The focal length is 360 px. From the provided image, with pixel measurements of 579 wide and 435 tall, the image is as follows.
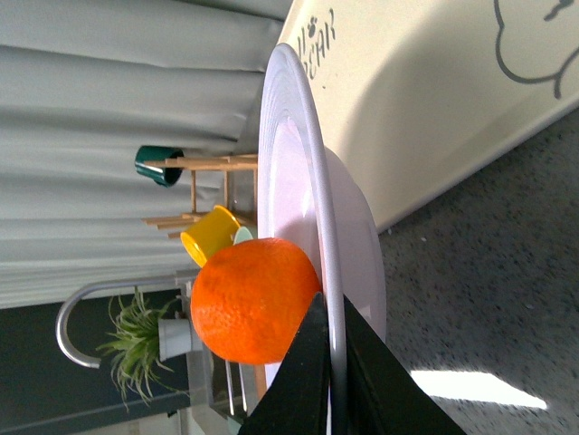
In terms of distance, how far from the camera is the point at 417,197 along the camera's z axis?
0.705 ft

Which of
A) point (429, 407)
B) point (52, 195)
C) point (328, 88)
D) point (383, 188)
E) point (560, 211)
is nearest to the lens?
point (429, 407)

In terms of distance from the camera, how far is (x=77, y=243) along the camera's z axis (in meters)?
1.05

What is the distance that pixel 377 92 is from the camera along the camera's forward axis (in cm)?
24.9

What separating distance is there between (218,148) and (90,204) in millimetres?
338

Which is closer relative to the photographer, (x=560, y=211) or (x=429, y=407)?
(x=429, y=407)

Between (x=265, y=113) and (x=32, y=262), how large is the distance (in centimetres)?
117.6

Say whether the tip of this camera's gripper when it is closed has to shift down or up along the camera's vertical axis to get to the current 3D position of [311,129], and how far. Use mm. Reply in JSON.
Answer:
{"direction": "up", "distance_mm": 45}

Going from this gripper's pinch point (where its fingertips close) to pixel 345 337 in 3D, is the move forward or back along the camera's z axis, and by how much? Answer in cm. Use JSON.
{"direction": "back", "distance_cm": 2.0}

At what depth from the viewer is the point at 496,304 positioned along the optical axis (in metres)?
0.17

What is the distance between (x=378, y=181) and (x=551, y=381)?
14.8cm

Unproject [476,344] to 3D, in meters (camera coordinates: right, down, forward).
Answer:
(0.097, 0.064, 0.186)

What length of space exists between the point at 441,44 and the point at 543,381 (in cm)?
17.1

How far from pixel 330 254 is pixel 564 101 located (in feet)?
0.39

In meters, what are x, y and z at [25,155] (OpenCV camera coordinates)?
(-0.474, -0.119, 0.640)

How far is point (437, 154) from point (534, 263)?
7.5 centimetres

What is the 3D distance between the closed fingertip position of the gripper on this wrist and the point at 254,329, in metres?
0.05

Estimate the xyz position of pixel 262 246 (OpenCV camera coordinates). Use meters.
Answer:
(-0.012, 0.011, 0.163)

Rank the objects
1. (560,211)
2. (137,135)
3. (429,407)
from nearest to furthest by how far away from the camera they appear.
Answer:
(429,407)
(560,211)
(137,135)

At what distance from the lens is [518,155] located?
159 mm

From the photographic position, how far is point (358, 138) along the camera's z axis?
276mm

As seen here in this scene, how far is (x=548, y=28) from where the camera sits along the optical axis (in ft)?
0.46

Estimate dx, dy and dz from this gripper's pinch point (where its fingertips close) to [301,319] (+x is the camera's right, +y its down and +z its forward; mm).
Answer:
(-3, 16, 44)

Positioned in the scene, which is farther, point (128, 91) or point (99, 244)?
point (99, 244)

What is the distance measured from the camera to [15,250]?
97.2 centimetres

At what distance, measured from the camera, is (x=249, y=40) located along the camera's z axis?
0.43 m

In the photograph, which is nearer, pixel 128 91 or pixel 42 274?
pixel 128 91
